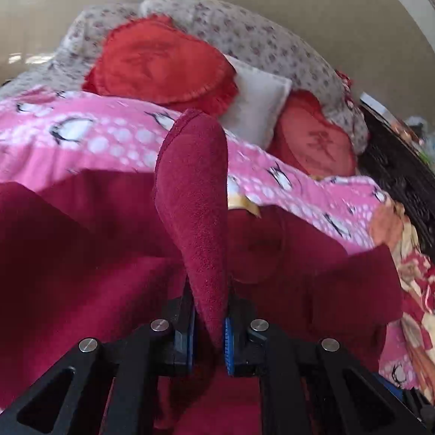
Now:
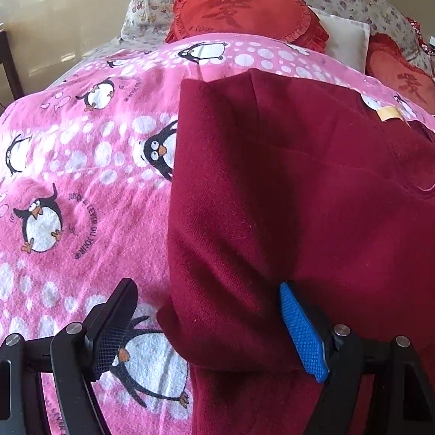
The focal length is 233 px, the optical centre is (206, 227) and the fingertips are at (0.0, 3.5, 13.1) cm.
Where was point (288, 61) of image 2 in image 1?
[142, 144]
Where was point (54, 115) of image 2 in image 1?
out of view
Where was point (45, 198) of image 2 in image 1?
out of view
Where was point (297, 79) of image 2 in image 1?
[126, 175]
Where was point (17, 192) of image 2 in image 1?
out of view
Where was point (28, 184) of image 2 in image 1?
out of view
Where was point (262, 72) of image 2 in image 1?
[93, 170]
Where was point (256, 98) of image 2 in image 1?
[74, 200]
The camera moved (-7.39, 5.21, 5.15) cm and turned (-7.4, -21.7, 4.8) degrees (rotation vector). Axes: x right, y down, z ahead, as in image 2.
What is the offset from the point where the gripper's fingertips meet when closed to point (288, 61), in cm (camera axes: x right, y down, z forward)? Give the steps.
Same point in image 1: (142, 144)
Lens distortion: too large to triangulate
Depth by eye ~ 18.5 cm
Right of the camera ~ 8.5 cm
Down from the camera ~ -17.2 cm
Offset = (right, down, depth) - fingertips = (8.5, -17.2, 18.5) - (0.0, 3.5, 13.1) = (8.5, -20.7, 5.4) cm
Between the fingers? no
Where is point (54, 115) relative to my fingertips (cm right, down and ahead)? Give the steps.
Same point in image 1: out of view, so can't triangulate
Depth by eye ~ 17.9 cm
Right of the camera ~ -15.5 cm
Down from the camera ~ -11.4 cm
Offset = (right, down, depth) - fingertips = (-15.5, -11.4, 17.9) - (0.0, 3.5, 13.1) = (-15.5, -14.9, 4.8) cm
Between the fingers? no
